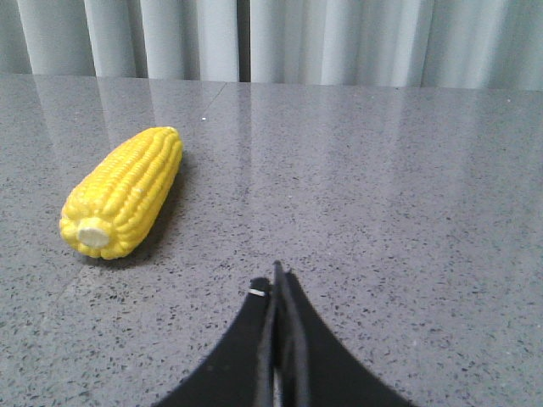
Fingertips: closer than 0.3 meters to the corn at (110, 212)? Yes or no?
Yes.
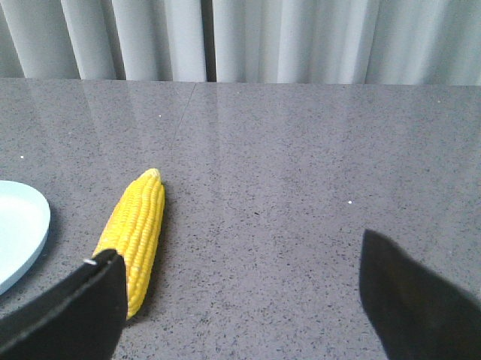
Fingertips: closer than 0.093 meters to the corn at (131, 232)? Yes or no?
No.
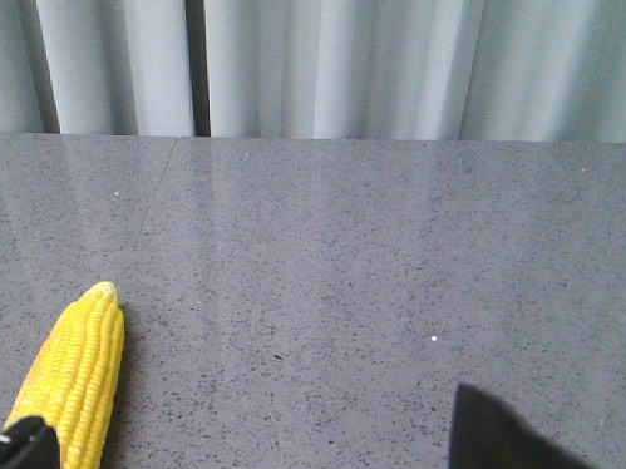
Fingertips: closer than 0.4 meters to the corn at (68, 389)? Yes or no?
Yes.
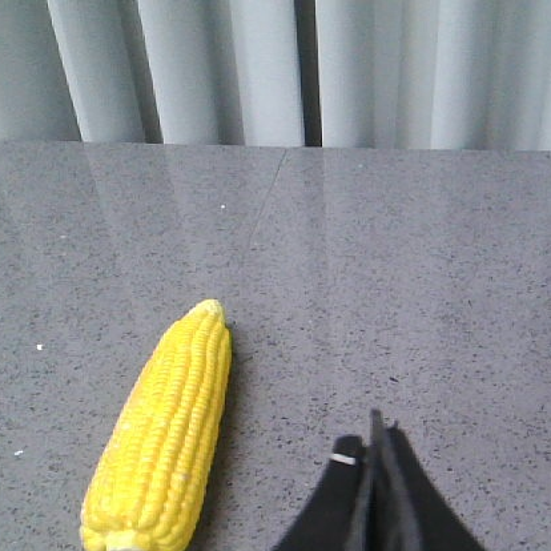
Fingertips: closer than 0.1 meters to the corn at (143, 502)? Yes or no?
No.
